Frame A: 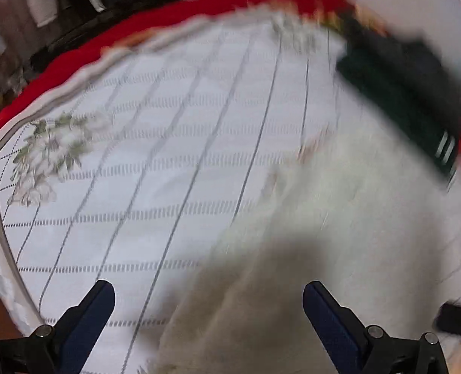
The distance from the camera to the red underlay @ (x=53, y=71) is 32.3 centimetres.
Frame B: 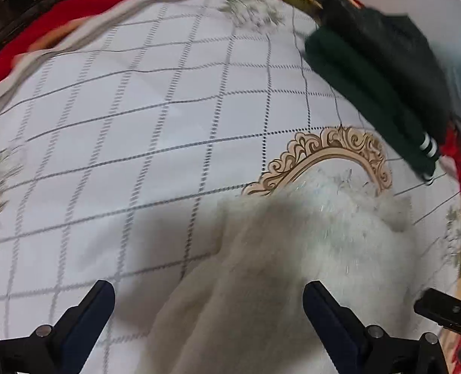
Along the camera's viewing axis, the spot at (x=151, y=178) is 25.3 centimetres out.
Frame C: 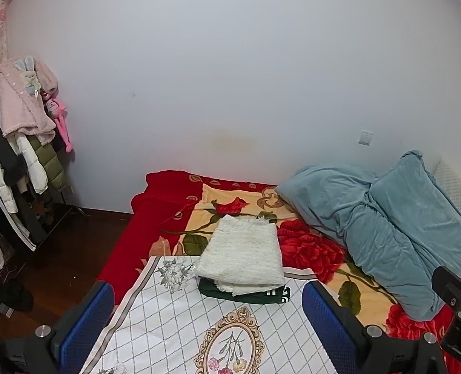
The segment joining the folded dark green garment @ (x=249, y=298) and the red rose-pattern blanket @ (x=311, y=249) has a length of 43.5 centimetres.
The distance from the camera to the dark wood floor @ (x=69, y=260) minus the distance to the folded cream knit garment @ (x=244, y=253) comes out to 55.4 centimetres.
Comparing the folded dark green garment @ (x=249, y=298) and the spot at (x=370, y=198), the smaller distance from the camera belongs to the folded dark green garment @ (x=249, y=298).
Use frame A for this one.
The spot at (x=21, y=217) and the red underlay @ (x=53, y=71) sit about 31.7 centimetres from each other.
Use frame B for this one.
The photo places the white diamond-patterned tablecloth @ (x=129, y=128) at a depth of 26.9 centimetres.
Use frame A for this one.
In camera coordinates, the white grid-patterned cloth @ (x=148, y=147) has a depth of 27.7 centimetres.
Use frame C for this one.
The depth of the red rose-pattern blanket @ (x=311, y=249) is 106.1 centimetres.
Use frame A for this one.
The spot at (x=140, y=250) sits 22.0 centimetres from the camera.
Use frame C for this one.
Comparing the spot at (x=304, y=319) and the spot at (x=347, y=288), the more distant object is the spot at (x=347, y=288).
